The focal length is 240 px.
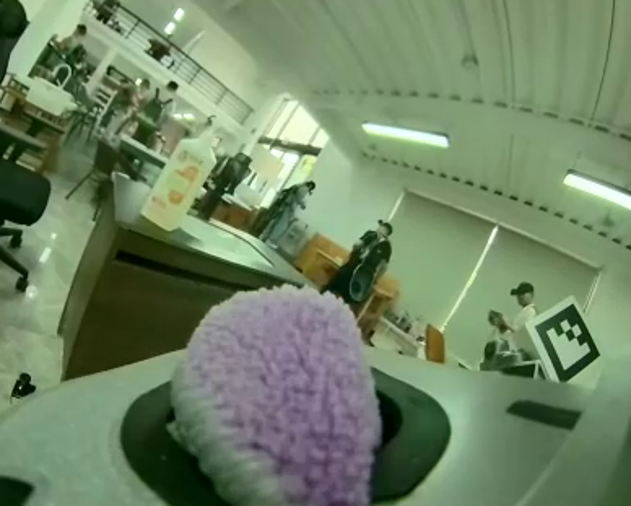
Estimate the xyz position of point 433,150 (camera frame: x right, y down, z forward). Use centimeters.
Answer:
(188.0, -152.8, 353.7)

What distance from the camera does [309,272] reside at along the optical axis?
188.48 inches

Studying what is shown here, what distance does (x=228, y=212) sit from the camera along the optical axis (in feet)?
10.217

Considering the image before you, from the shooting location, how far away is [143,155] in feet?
7.136

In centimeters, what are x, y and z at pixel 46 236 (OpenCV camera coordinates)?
(-181.3, -3.7, 109.3)

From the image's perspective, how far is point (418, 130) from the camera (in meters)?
2.670

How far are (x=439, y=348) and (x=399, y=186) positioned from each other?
9.885 ft

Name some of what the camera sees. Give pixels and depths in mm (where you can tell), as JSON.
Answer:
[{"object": "dispenser", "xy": [173, 184], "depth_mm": 526}, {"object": "fluffy purple cloth", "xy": [282, 425]}]

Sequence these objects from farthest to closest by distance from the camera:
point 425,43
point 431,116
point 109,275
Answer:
point 431,116 > point 425,43 > point 109,275

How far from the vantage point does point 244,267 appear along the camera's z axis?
0.729 m

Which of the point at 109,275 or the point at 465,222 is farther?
the point at 465,222

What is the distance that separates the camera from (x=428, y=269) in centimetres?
431.1

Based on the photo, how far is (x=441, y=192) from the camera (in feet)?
14.035

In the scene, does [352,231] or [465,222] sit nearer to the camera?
[465,222]

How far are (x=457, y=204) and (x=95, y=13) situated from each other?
9396mm

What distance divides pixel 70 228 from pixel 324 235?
456.6 centimetres

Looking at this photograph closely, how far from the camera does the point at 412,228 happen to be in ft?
15.155

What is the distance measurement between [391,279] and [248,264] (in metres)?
3.993
